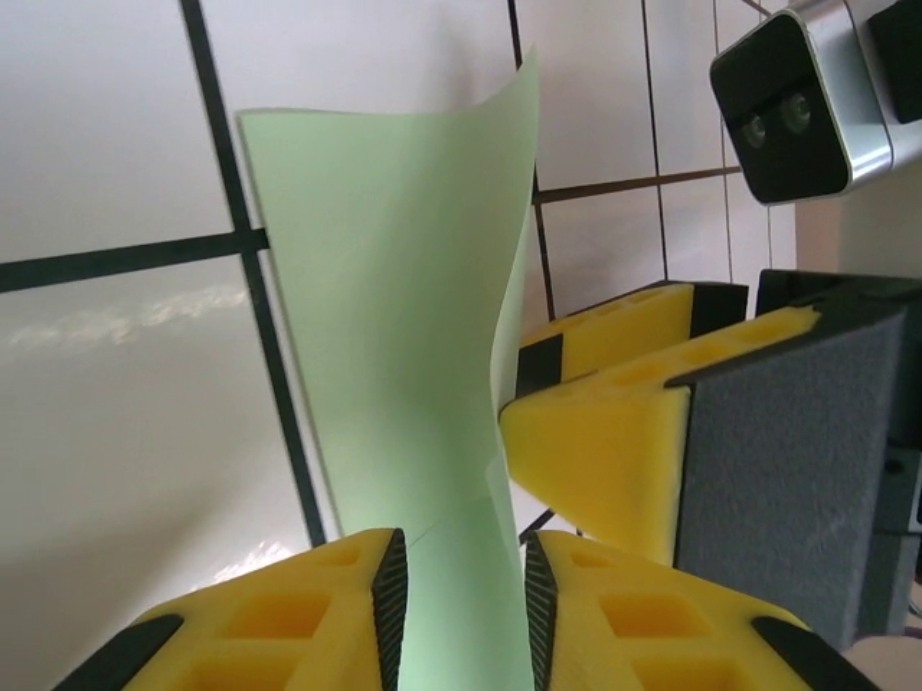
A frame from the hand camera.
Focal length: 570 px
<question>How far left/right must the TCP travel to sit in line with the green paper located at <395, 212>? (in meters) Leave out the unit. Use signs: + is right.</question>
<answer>-0.016</answer>
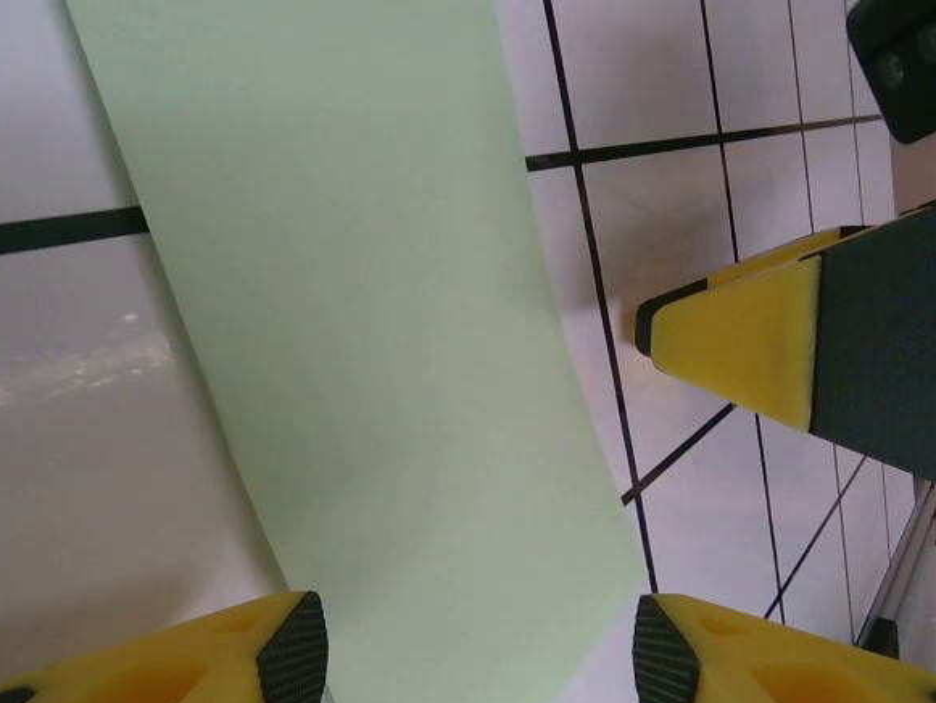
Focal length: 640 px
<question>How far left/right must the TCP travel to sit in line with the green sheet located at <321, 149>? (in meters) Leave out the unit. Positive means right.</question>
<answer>-0.029</answer>
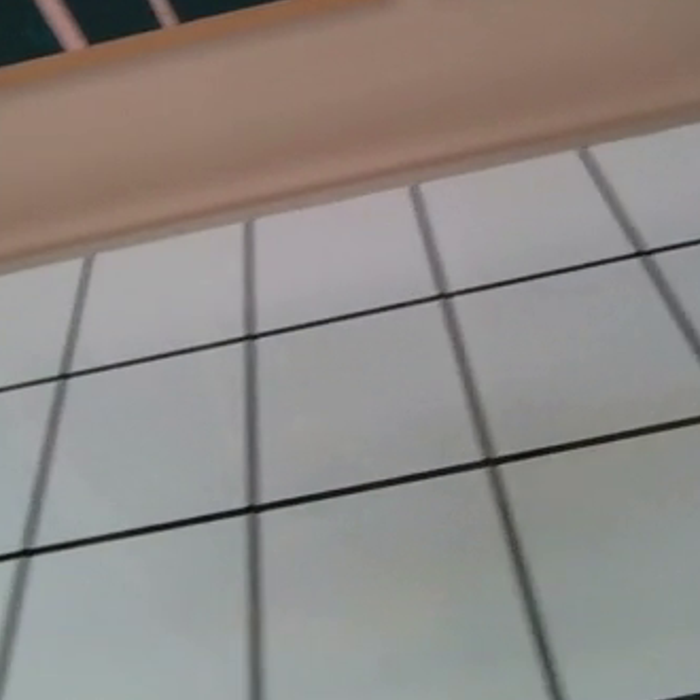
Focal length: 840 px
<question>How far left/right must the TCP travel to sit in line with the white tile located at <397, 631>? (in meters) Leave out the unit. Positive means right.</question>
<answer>0.022</answer>
